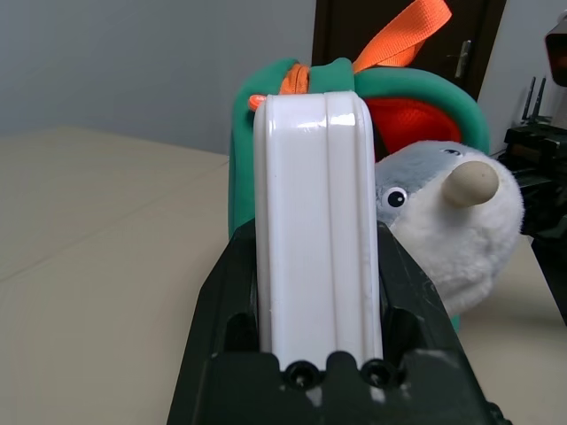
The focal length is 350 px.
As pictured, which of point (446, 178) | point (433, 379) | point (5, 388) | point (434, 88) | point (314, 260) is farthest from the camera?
point (5, 388)

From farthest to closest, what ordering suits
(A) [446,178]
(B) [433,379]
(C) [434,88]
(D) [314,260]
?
(C) [434,88] → (A) [446,178] → (D) [314,260] → (B) [433,379]

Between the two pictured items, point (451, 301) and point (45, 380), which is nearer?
point (451, 301)

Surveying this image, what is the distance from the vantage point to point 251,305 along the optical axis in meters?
0.08

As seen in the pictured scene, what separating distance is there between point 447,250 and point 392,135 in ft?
0.32

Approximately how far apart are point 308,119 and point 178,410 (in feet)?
0.23

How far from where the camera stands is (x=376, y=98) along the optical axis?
195 millimetres

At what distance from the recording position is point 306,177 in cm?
8.6

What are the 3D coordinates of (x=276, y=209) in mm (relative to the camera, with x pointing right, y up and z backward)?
(-2, 1, -85)

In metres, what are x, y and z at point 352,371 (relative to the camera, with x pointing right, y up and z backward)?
(0.012, -0.028, -0.062)

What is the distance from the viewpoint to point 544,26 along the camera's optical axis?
1.79 metres

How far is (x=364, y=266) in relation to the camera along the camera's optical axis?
0.08 meters

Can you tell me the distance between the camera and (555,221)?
0.24 m

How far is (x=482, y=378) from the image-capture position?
0.32 metres

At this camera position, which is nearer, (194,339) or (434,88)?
(194,339)

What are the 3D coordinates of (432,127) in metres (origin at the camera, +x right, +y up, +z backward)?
(0.084, 0.049, -0.197)

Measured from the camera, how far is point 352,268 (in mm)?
84

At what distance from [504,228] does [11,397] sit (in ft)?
1.12

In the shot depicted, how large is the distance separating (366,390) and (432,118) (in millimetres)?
173

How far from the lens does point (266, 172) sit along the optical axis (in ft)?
0.28

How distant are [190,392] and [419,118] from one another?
0.603ft

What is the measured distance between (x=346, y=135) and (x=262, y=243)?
1.35 inches

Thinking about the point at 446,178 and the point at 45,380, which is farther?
the point at 45,380
